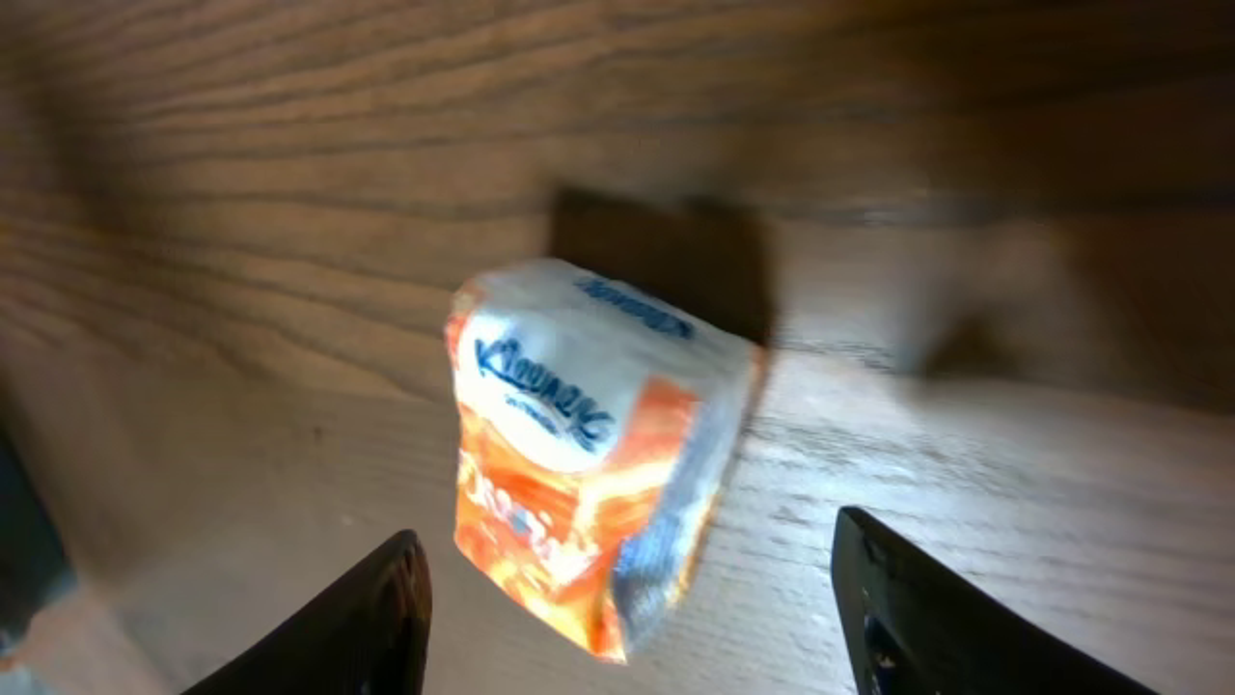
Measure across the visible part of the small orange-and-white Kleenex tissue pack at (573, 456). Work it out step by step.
Physical span ~ 5.1 cm
Endpoints: (462, 418), (711, 505)
Span in the image = sqrt((711 - 462)**2 + (505 - 418)**2) = 264 px
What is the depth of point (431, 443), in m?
0.180
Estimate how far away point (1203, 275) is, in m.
0.083
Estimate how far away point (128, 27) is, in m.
0.185
